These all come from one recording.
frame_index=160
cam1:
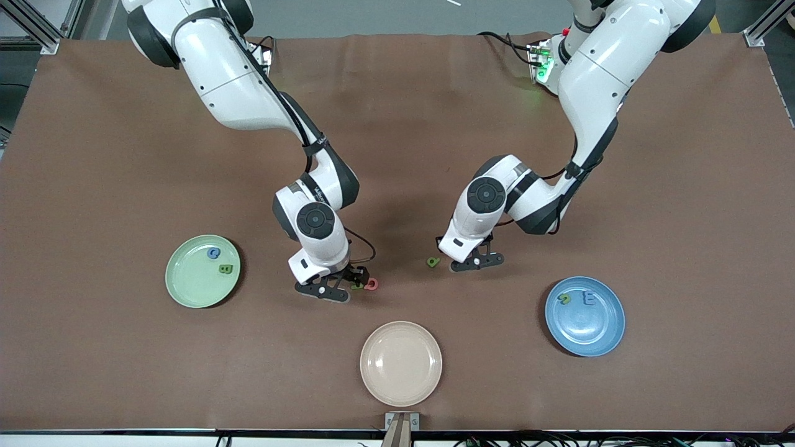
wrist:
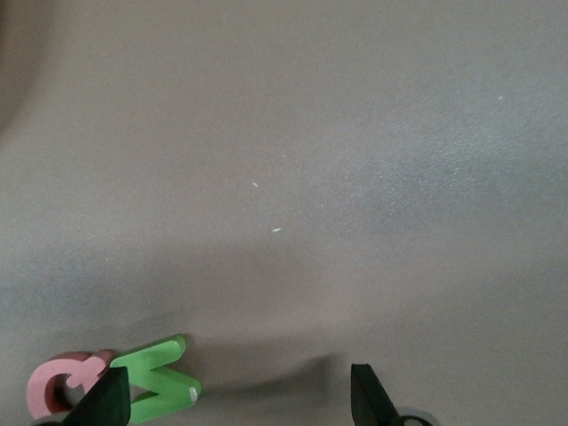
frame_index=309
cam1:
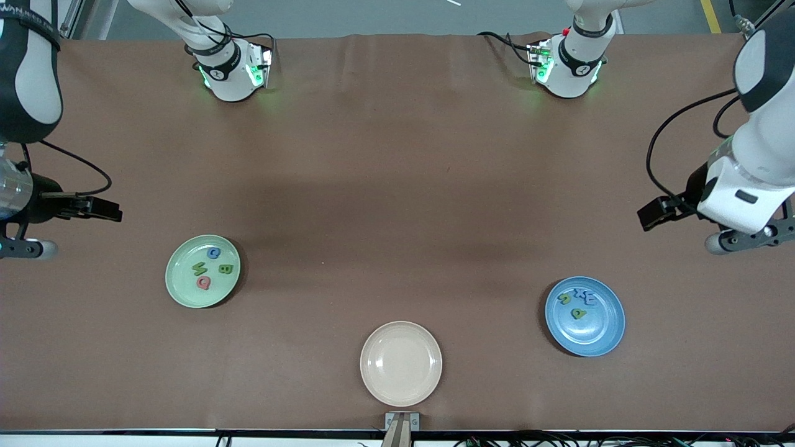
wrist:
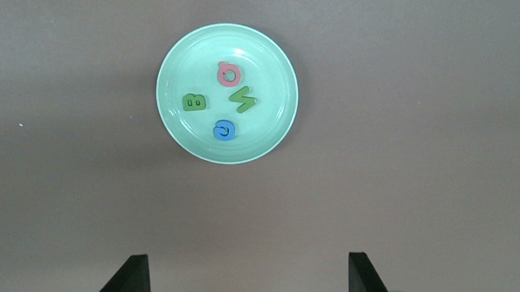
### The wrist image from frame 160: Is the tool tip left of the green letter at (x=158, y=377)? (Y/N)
N.

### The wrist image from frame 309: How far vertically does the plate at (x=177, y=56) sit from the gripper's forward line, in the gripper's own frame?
Up by 134 millimetres.

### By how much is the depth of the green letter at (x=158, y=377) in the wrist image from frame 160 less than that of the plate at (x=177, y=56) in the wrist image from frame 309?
308 millimetres.

